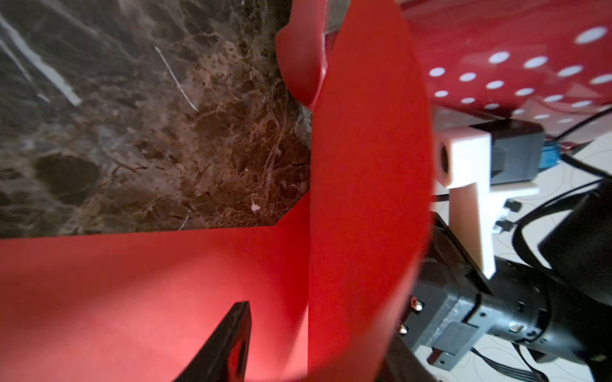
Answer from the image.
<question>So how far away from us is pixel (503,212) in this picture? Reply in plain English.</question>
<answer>Pixel (503,212) has a depth from the camera of 15.3 centimetres.</answer>
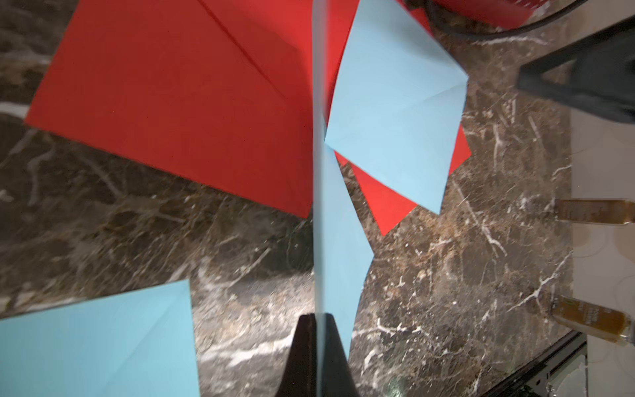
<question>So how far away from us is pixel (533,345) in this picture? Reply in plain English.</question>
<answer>Pixel (533,345) has a depth from the camera of 39.3 centimetres.</answer>
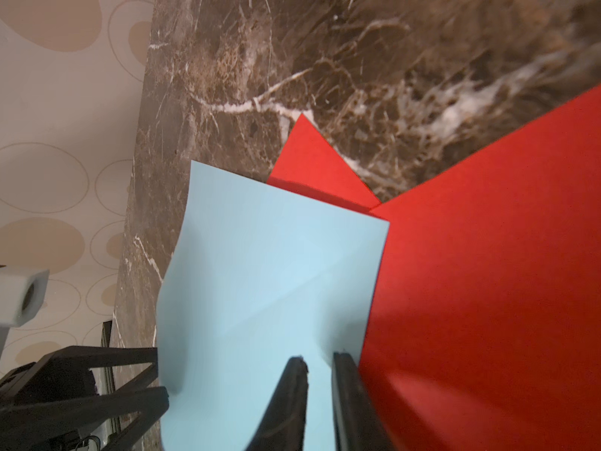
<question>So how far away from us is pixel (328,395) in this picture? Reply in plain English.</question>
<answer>Pixel (328,395) has a depth from the camera of 10.0 centimetres.</answer>
